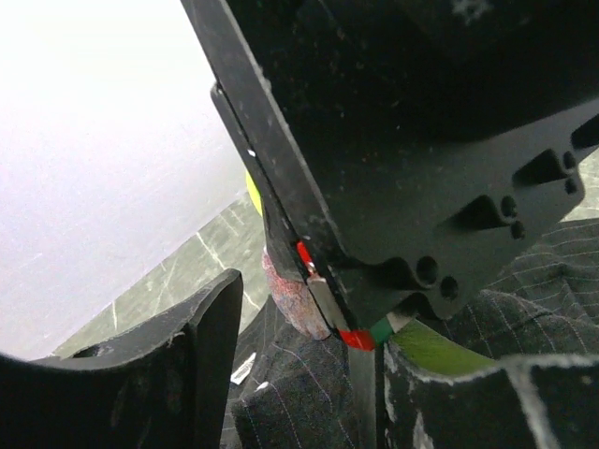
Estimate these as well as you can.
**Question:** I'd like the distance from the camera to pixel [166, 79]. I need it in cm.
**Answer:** about 56 cm

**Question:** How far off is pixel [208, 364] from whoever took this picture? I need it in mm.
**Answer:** about 88 mm

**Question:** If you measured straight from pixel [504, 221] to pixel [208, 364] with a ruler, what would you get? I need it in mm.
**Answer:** about 66 mm

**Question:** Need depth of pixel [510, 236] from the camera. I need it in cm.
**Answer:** about 7 cm

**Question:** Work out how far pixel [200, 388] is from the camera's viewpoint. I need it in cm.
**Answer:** about 8 cm

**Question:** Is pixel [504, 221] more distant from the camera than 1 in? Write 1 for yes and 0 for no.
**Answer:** 1

